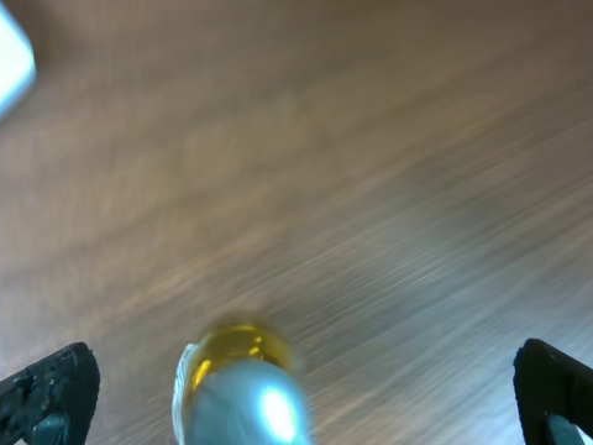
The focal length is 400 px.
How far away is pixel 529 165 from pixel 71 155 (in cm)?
36.0

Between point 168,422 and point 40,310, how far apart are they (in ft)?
0.340

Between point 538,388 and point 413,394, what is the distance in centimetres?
20.2

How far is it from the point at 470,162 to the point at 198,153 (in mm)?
218

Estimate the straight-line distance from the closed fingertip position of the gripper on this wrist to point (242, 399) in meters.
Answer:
0.019

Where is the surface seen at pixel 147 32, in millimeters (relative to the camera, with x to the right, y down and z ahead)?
(-117, -149, 316)

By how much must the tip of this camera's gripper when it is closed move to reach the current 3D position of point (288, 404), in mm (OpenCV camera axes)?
(-4, 13, 8)

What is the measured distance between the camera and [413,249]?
0.297 metres

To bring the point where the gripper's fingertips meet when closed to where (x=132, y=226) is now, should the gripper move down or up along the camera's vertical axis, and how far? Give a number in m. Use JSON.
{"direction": "up", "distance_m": 0.031}

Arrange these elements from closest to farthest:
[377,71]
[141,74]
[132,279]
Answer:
[132,279]
[141,74]
[377,71]

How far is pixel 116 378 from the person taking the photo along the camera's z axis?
24.2 cm

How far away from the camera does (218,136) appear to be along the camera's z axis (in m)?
0.299

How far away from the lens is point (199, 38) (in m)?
0.322

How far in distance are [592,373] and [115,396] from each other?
0.244 m

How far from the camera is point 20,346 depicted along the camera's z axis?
23.9 cm

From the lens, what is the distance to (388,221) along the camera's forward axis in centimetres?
30.1

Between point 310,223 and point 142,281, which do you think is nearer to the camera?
point 142,281

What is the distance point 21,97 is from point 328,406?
0.299m

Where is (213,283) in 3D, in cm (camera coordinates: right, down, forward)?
(-5.5, 4.0, 26.7)

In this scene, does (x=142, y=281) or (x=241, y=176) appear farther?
(x=241, y=176)

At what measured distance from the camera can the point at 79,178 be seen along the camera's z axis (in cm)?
27.5

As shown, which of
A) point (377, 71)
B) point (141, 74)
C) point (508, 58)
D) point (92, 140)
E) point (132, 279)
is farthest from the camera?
point (508, 58)

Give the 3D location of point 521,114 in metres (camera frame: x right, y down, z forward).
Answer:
(0.203, -0.097, 0.353)

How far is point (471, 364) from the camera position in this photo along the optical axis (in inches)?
10.98

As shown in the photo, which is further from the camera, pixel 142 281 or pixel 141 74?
pixel 141 74

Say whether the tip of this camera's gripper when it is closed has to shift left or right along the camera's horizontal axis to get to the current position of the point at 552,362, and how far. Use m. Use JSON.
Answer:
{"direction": "right", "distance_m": 0.051}

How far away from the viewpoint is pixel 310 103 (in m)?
0.321
